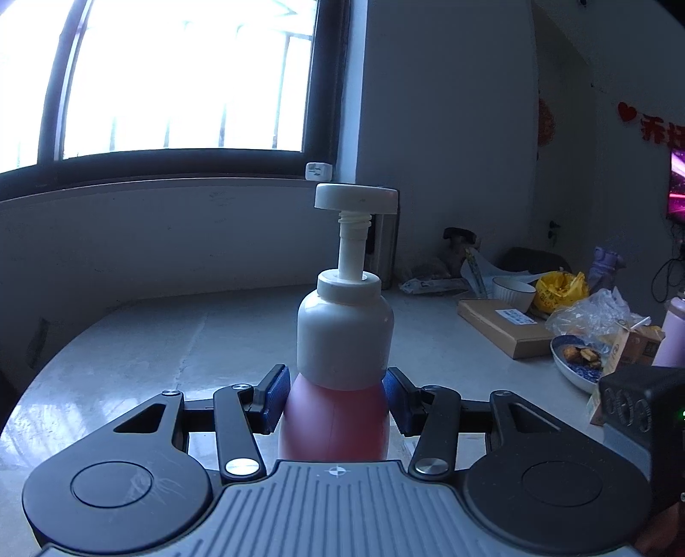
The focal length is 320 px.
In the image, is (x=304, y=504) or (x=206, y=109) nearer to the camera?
(x=304, y=504)

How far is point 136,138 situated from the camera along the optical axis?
2.001ft

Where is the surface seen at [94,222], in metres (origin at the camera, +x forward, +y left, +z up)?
(0.505, 0.555, 0.183)

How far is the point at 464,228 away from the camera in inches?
37.59

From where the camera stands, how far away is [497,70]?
0.823 m

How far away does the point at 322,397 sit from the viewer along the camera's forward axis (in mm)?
113

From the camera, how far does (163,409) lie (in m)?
0.085

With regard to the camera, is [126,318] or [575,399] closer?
[575,399]

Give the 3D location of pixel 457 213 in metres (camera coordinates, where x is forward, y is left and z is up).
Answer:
(0.928, -0.297, 0.287)

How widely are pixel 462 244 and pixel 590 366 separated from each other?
0.492 m

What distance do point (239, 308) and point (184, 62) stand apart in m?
0.700

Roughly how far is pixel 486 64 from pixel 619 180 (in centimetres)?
105.3

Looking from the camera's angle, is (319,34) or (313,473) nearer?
(313,473)

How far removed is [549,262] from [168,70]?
132.6cm

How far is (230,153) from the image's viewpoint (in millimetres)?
742

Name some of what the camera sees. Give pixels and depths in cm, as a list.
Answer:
- yellow bag (557, 291): 67.8 cm
- pale glossy table (171, 343): 48.2 cm
- white bowl (514, 291): 70.8 cm
- cardboard box (505, 326): 58.9 cm
- steel thermos (385, 253): 80.8 cm
- pink pump bottle (336, 424): 11.1 cm

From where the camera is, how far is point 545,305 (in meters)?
0.698

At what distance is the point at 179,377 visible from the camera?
0.394 metres
